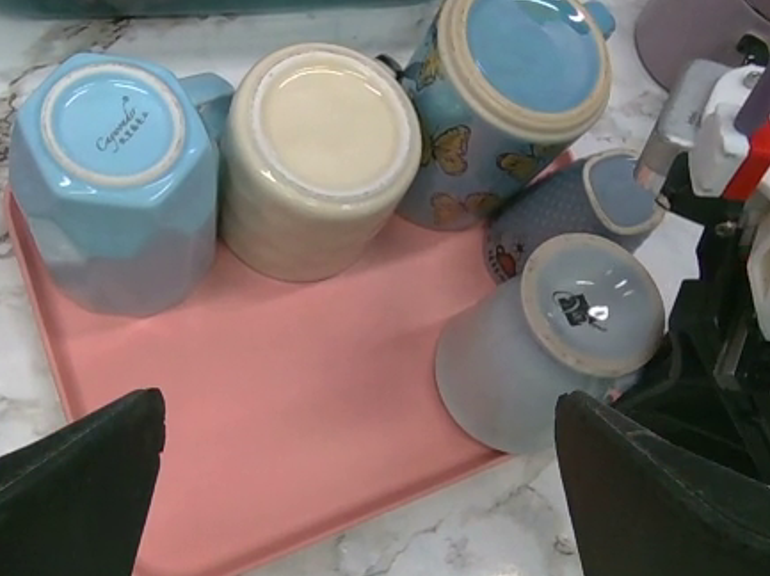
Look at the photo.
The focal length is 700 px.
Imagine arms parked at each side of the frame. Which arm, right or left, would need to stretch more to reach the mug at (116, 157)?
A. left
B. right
B
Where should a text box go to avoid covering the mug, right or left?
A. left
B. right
B
